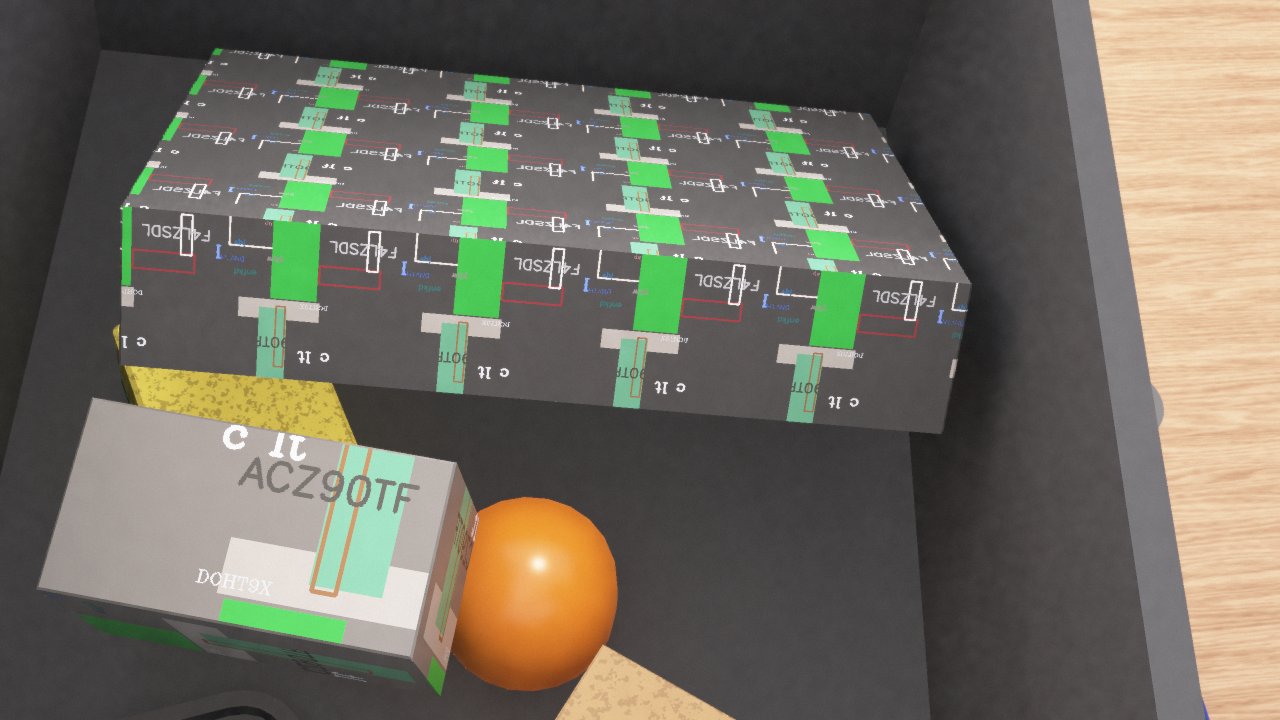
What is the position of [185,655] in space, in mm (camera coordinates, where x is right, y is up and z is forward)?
(-173, -112, 724)

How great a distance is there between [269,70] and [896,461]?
315 mm

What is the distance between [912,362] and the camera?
67.5 cm

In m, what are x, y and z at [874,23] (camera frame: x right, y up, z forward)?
(0.106, 0.152, 0.863)

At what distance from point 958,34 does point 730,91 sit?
138 millimetres

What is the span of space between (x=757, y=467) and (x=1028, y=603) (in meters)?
0.187

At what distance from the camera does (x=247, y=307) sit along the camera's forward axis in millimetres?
653

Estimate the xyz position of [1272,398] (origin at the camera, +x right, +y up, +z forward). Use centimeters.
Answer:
(67.0, -4.1, 201.7)

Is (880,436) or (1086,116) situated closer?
(1086,116)

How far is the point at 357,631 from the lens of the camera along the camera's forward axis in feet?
1.989

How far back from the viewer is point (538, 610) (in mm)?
681

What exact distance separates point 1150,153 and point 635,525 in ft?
5.119

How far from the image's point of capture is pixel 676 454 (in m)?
0.802

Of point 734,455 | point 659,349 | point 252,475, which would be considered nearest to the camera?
point 252,475

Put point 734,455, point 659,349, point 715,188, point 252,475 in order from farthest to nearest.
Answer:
point 734,455, point 715,188, point 659,349, point 252,475

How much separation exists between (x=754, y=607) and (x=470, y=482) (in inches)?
4.99

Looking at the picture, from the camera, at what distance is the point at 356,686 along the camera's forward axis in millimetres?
726

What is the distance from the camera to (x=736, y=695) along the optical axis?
0.744 metres

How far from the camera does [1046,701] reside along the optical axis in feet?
2.009

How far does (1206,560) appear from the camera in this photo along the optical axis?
6.211ft

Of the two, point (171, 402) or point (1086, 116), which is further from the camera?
point (171, 402)

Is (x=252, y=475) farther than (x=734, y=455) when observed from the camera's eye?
No

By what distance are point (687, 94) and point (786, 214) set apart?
0.682 ft
